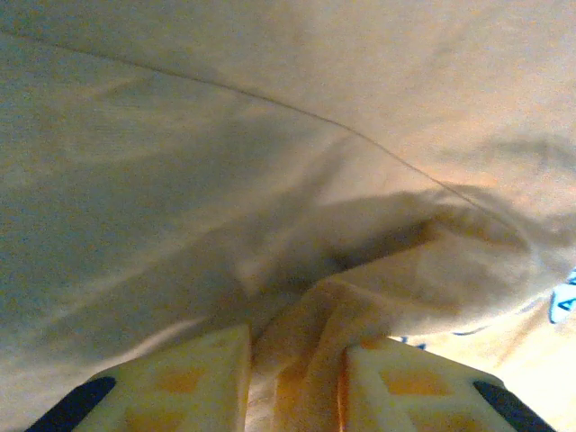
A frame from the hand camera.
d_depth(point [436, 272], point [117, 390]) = 4.1 cm.
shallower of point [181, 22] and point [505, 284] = Point [181, 22].
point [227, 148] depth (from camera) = 8.4 cm.
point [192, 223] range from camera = 8.9 cm.
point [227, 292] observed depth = 10.0 cm.
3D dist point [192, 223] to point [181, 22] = 4.5 cm.
